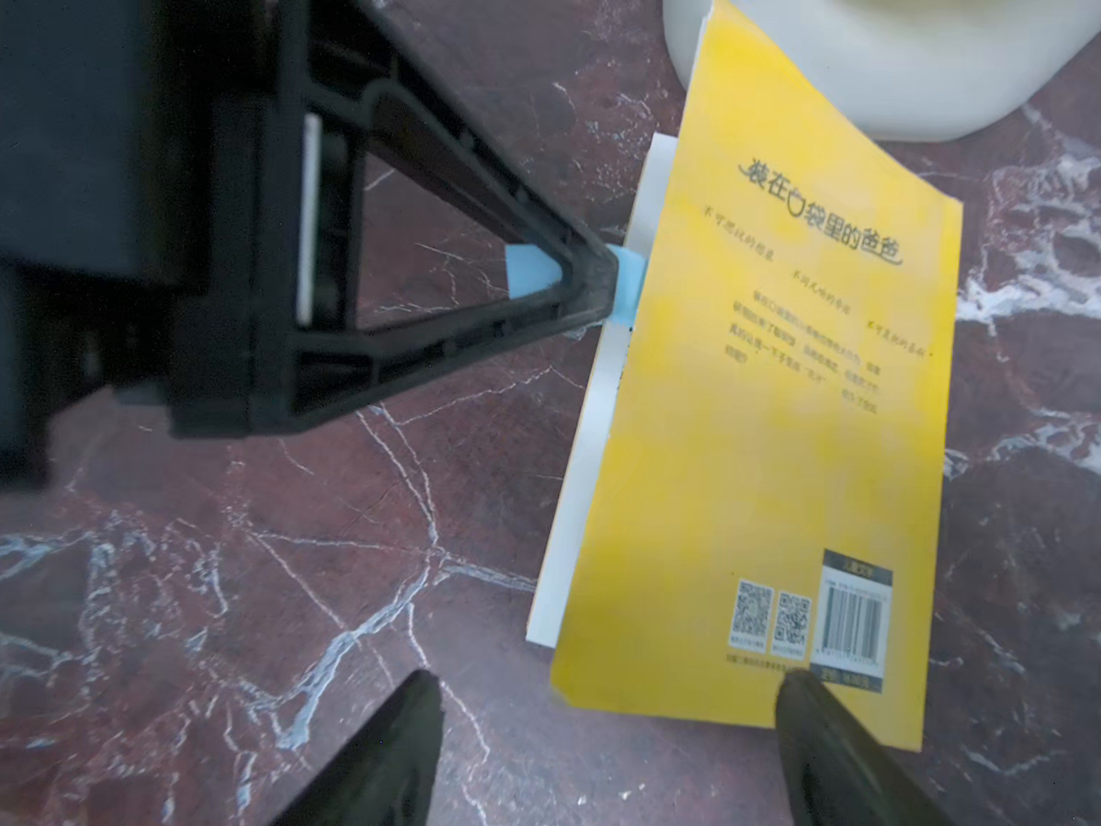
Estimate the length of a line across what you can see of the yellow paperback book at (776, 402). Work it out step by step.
Real span ≈ 20.4 cm
Opposite edges: (734, 724), (817, 92)
Apparent span = √((817 − 734)² + (724 − 92)²) = 637 px
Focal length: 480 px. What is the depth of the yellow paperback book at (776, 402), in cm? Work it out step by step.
Distance from the camera = focal length × real span ÷ apparent span = 480 × 20.4 ÷ 637 = 15.4 cm
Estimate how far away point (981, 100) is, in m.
0.206
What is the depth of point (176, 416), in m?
0.068
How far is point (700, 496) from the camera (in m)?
0.140
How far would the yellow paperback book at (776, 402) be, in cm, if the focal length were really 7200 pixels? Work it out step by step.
Distance from the camera = focal length × real span ÷ apparent span = 7200 × 20.4 ÷ 637 = 230.6 cm
